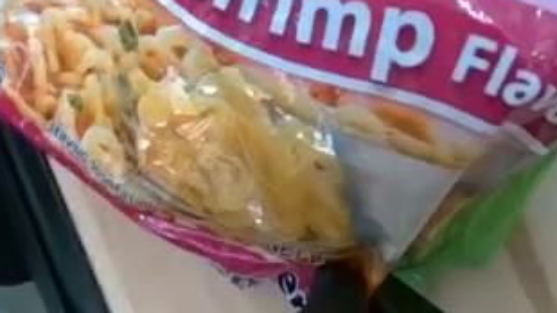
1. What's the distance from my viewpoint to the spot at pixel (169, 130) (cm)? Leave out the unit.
9.4
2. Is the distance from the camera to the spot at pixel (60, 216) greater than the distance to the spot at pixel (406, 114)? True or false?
true
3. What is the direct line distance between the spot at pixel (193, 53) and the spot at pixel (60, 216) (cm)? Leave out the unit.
8.1
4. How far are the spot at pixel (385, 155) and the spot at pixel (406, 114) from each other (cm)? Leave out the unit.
0.7
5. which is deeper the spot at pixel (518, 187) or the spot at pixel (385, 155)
spot at pixel (518, 187)
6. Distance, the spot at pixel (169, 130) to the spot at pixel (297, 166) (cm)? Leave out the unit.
2.1
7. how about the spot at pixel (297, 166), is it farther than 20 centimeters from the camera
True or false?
false
